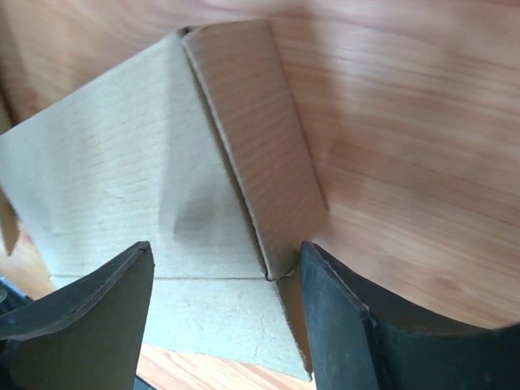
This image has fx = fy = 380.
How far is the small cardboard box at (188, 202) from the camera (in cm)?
14.6
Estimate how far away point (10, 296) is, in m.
0.492
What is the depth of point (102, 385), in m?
0.091
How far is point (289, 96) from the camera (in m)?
0.160
